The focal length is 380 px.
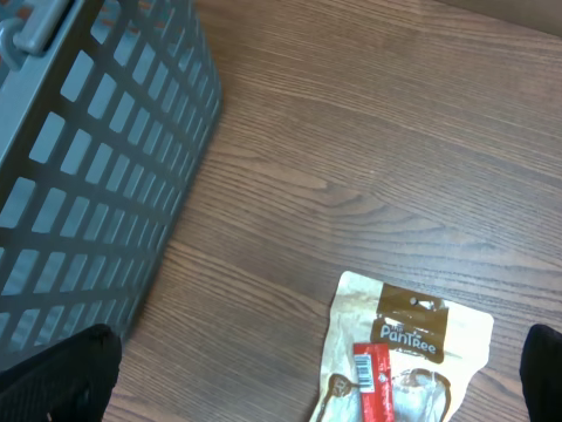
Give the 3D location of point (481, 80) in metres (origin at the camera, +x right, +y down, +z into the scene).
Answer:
(0.227, -0.148, 0.410)

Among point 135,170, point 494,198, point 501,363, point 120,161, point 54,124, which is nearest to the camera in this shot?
point 54,124

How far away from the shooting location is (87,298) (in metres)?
0.299

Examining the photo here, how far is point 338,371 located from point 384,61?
34.2 centimetres

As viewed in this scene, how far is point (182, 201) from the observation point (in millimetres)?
420

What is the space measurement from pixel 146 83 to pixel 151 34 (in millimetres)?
32

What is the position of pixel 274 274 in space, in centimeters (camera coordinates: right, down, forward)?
(-0.6, 6.8, 40.7)

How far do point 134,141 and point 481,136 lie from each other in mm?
346

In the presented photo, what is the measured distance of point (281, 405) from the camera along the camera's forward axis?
38.1cm

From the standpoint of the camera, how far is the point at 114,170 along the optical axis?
0.892 ft

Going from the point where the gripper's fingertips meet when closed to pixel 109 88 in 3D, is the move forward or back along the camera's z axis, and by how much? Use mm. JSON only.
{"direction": "forward", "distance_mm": 140}

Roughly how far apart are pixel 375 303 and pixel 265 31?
0.342 meters

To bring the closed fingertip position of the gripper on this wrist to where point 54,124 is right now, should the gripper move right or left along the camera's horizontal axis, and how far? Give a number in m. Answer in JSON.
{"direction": "left", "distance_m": 0.127}

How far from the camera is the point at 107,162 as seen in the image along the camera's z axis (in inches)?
10.21

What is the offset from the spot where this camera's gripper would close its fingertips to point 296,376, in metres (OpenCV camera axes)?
(0.009, 0.134, 0.289)

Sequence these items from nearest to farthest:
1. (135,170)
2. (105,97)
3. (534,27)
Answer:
(105,97)
(135,170)
(534,27)

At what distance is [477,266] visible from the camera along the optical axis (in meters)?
0.374

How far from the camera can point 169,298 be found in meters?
0.421

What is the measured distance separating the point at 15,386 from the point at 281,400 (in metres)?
0.357

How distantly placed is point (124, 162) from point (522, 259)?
1.242 feet

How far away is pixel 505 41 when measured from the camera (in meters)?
0.414

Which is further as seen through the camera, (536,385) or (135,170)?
(135,170)

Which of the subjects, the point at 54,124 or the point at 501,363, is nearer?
the point at 54,124

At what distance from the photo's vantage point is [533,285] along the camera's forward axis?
1.186ft

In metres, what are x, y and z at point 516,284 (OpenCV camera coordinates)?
(0.240, 0.075, 0.364)

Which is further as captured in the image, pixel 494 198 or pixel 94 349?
pixel 494 198

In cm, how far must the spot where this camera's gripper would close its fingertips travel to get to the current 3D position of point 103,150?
21.0
